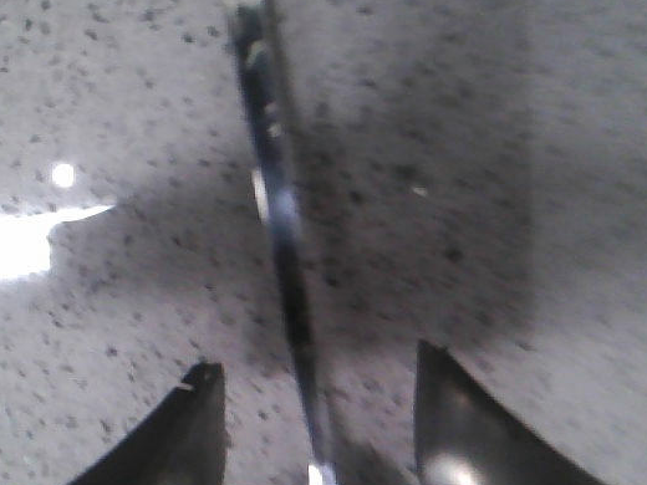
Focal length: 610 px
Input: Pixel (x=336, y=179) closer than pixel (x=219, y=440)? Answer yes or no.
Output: No
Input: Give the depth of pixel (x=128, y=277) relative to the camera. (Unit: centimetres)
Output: About 13.7 cm from the camera.
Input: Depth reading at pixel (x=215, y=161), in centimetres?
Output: I'd estimate 13.3 cm.
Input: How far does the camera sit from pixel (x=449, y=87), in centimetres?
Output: Roughly 13.5 cm from the viewpoint.
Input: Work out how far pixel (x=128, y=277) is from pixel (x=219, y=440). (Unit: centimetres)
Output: 4.8 cm
